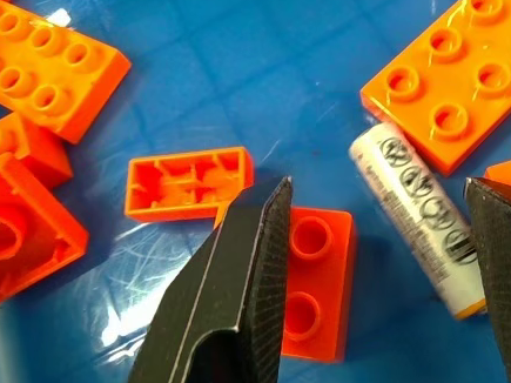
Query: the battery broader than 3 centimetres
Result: nope
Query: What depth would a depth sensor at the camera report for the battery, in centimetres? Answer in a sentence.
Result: From the look of it, the battery is 10.6 centimetres from the camera.
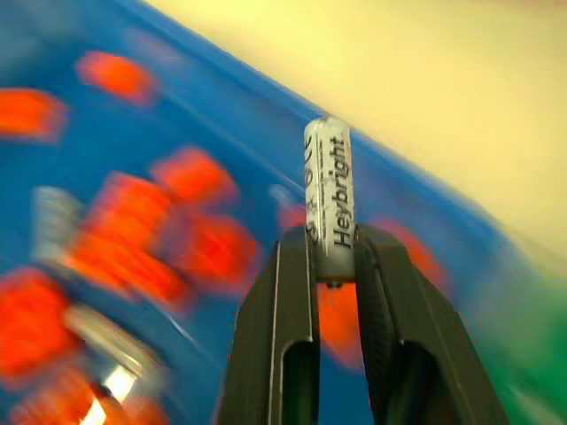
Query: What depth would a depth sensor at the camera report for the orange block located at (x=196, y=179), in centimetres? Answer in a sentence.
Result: From the look of it, the orange block located at (x=196, y=179) is 19.5 centimetres from the camera.
